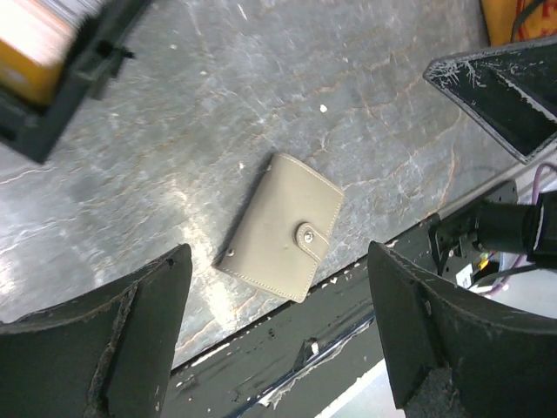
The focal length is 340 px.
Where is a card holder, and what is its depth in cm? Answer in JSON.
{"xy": [279, 244], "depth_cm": 27.7}
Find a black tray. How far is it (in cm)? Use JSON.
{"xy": [31, 130], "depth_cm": 15.6}
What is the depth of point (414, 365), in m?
0.098
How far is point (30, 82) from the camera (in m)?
0.151
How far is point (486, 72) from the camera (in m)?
0.185
